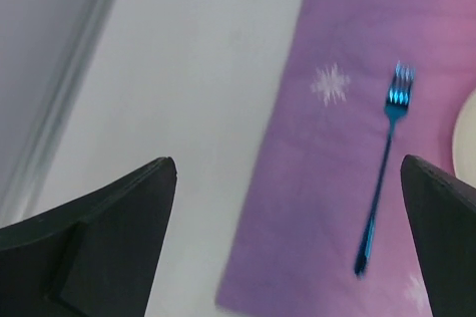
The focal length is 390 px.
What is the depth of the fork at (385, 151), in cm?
39.2
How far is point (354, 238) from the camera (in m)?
0.369
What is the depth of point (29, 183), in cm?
43.0
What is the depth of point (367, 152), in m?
0.392
